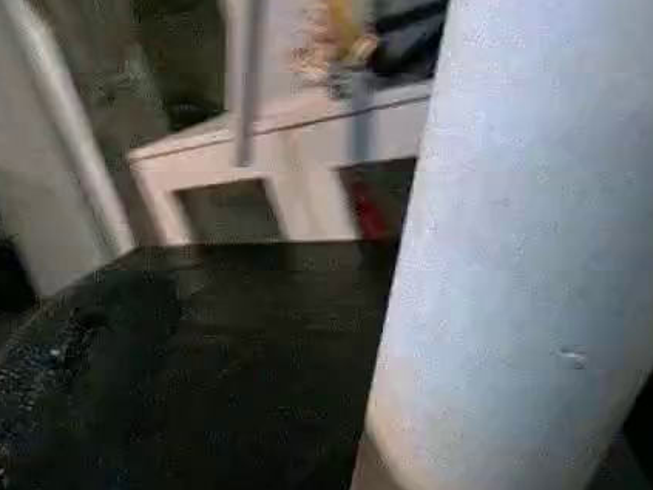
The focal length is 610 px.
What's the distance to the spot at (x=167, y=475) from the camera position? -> about 43.7cm
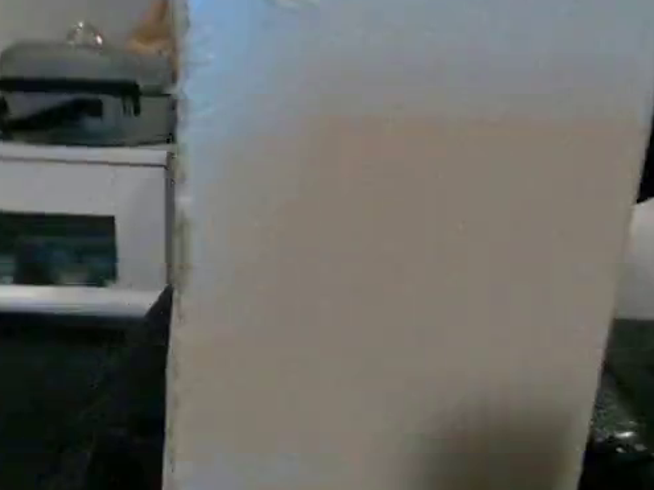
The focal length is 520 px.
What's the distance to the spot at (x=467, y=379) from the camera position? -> about 5.6cm
